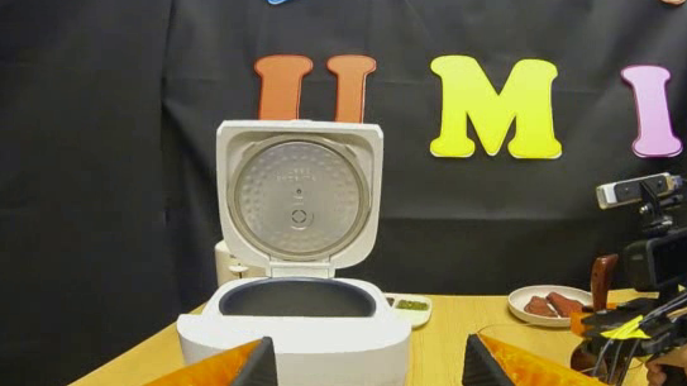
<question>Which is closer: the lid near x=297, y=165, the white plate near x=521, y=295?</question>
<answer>That would be the lid.</answer>
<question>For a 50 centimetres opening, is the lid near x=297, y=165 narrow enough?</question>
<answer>yes</answer>
